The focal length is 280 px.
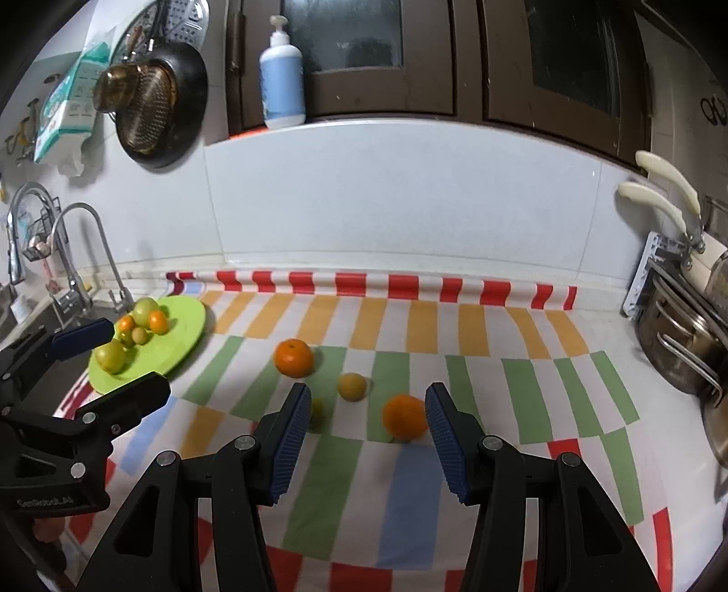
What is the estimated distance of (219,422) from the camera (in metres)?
0.234

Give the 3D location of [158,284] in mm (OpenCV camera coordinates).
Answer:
(-439, -60, 466)

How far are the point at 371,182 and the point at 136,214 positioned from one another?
0.476 metres

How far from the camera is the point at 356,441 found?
22.6 centimetres

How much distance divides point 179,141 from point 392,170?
329 millimetres

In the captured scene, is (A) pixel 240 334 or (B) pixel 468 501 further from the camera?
(A) pixel 240 334

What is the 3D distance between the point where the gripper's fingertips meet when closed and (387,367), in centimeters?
17.1

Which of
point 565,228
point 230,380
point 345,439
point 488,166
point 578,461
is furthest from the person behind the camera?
point 565,228

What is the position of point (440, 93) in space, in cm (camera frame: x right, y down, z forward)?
(10.4, -31.7, 30.2)

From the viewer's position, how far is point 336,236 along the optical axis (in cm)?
38.9

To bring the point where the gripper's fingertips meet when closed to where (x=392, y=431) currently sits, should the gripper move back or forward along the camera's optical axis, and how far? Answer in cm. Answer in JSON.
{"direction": "forward", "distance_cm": 8.5}

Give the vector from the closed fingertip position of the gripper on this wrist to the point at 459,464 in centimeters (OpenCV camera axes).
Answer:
(2.6, 0.8, -5.7)

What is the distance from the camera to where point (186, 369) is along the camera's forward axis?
0.953 ft

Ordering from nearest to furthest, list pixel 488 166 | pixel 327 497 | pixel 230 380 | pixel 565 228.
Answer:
pixel 327 497 → pixel 230 380 → pixel 488 166 → pixel 565 228

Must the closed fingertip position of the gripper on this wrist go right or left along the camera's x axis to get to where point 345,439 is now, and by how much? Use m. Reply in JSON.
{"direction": "left", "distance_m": 0.021}

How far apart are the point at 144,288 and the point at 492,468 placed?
67.2 cm

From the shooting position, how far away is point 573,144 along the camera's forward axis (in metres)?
0.295

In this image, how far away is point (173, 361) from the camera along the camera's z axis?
10.89 inches

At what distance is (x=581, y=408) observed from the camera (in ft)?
0.738

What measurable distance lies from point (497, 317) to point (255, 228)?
38.1 centimetres

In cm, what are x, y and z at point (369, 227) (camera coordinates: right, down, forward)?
(0.2, -11.8, 37.6)

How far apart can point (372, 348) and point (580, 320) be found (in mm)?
321

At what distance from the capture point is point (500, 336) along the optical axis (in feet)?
1.082

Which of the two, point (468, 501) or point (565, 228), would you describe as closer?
point (468, 501)

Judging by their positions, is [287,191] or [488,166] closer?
[488,166]

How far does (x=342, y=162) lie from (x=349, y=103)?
0.115 meters

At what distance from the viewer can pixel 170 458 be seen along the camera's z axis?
0.199ft
